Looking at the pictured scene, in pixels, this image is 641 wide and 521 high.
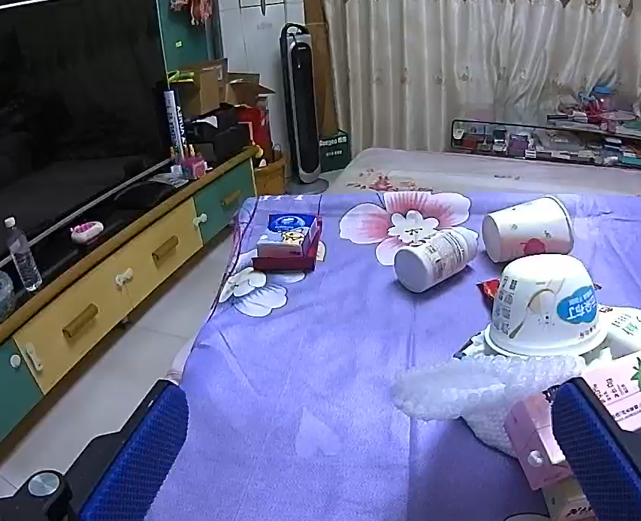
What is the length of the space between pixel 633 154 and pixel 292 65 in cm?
200.6

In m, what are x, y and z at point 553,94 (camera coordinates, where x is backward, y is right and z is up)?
(-2.568, 1.478, 1.080)

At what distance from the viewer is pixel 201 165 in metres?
1.999

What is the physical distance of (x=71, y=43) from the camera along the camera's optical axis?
1467mm

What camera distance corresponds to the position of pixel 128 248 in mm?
1574

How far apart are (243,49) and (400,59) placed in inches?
39.48

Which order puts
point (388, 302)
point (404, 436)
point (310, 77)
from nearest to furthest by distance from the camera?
point (404, 436) < point (388, 302) < point (310, 77)

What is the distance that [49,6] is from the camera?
4.318ft

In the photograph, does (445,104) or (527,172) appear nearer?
(527,172)

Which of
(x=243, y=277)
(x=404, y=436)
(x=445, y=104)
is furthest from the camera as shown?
(x=445, y=104)

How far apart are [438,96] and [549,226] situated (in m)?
2.602

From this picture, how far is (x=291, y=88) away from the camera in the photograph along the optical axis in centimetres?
245.0

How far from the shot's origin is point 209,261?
6.698 ft

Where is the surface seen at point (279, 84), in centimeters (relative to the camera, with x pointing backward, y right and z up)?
(-254.1, -24.8, 101.4)

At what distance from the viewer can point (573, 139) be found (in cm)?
236.5

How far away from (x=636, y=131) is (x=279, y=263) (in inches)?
103.10

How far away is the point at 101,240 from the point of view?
148.6 centimetres

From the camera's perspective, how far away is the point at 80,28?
148.9 centimetres

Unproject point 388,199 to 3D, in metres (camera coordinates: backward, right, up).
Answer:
(-0.599, 0.088, 0.080)

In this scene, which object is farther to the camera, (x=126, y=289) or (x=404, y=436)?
(x=126, y=289)

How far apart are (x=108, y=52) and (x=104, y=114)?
0.268 meters

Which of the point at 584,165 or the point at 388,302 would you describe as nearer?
the point at 388,302

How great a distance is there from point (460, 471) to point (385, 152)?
2657 millimetres
